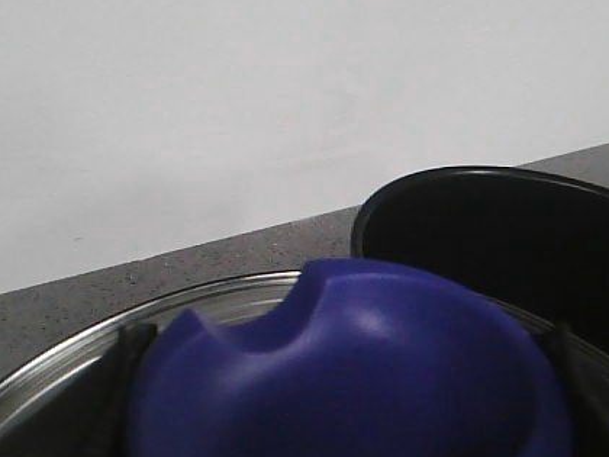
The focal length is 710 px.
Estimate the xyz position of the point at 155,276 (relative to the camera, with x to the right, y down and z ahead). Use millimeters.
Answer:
(-93, 29, 459)

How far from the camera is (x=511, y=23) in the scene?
55.9 centimetres

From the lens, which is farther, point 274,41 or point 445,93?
point 445,93

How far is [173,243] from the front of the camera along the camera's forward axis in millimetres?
483

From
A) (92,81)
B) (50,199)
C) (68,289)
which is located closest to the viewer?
(92,81)

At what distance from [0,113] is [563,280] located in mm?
296

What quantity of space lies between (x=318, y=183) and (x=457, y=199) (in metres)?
0.201

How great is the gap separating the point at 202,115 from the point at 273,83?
5.1 cm

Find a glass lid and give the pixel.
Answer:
(15, 386)

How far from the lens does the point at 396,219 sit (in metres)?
0.318

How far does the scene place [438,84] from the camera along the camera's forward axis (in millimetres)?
547

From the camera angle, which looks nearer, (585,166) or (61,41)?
(61,41)

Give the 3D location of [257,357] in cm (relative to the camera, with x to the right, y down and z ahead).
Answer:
(-0.5, 1.5, 8.6)

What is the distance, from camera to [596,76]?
2.200ft

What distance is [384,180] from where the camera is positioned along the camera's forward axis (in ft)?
1.873

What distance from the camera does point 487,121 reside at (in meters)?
0.608

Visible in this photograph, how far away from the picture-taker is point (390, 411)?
84 millimetres

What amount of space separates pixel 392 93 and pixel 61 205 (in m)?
0.244
